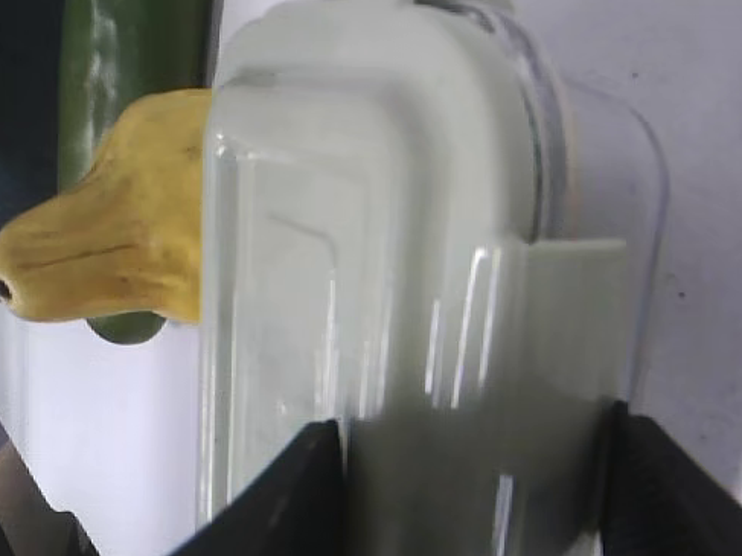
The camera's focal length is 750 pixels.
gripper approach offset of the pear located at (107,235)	8.3 cm
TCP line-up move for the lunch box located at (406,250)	0.9 cm left, 3.9 cm up
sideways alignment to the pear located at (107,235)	9.1 cm left
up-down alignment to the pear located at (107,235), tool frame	1.3 cm up
